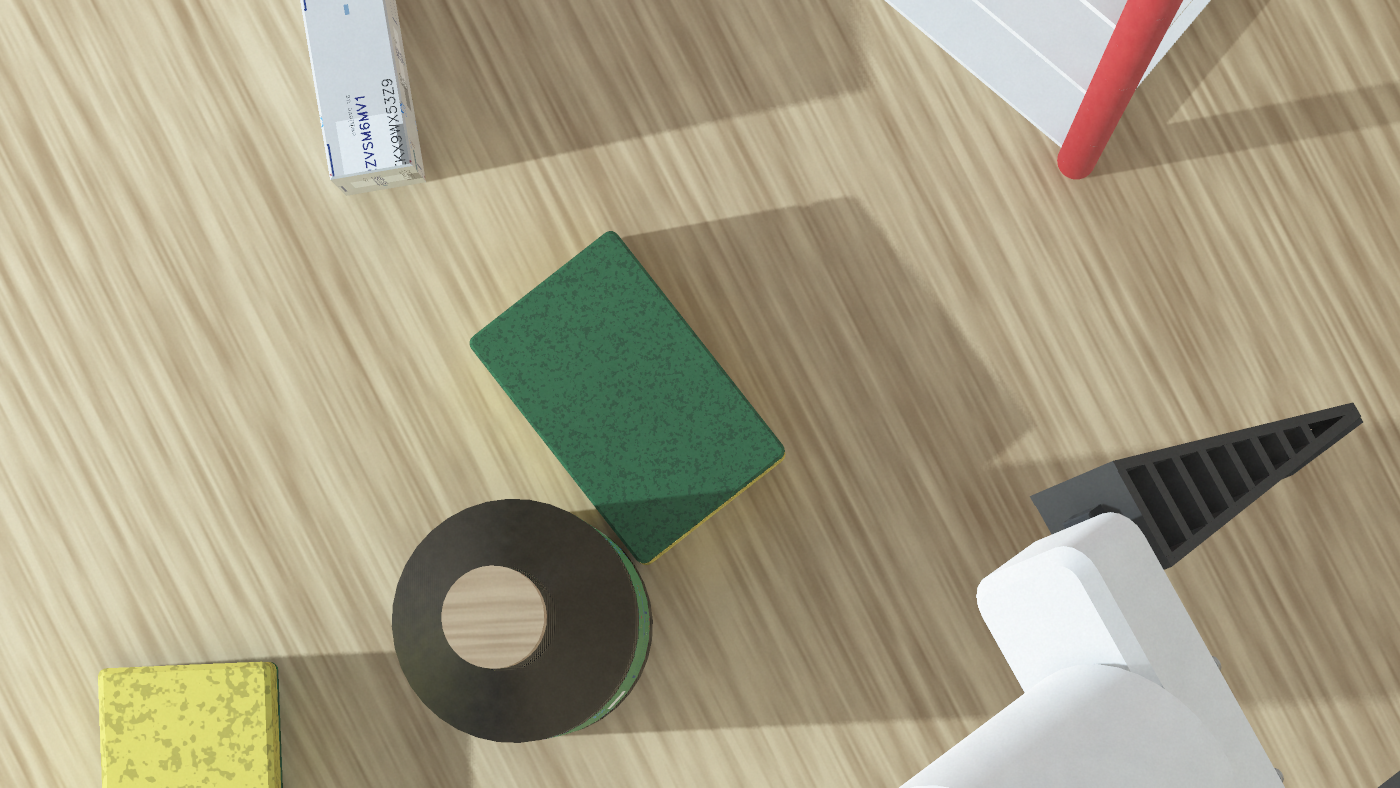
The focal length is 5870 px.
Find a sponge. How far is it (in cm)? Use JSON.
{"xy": [628, 398], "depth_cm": 197.8}
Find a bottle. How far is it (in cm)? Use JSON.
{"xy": [520, 622], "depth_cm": 171.1}
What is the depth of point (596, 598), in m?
1.80
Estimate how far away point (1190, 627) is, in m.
1.53
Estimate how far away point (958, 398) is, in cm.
201.2
